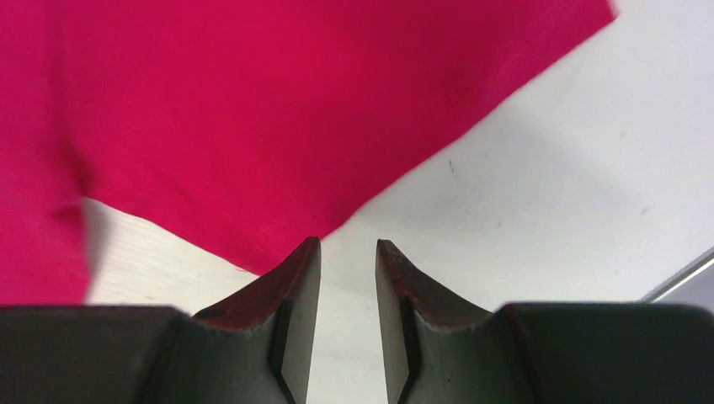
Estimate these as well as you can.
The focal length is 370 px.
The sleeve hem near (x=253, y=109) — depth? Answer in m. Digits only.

0.139

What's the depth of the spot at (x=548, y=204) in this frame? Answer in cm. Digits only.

18.3

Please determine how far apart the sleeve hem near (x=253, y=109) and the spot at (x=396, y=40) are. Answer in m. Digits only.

0.059

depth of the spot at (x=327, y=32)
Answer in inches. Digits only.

5.0

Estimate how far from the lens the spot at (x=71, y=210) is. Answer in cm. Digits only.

15.5

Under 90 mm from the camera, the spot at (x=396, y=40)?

no

